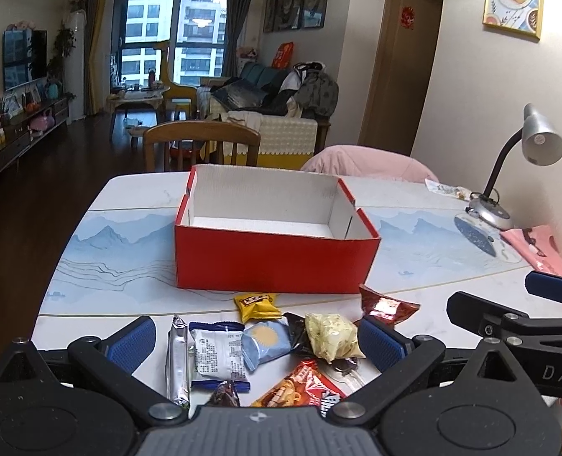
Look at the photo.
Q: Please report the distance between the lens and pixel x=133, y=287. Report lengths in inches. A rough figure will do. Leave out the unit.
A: 16
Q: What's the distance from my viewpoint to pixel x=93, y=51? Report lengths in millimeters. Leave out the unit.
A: 3512
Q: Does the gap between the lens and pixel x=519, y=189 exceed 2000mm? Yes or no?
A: No
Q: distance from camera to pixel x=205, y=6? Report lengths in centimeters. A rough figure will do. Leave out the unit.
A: 393
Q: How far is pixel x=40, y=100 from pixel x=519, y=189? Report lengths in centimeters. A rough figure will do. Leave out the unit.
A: 462
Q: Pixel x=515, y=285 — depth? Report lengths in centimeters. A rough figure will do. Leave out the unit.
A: 57
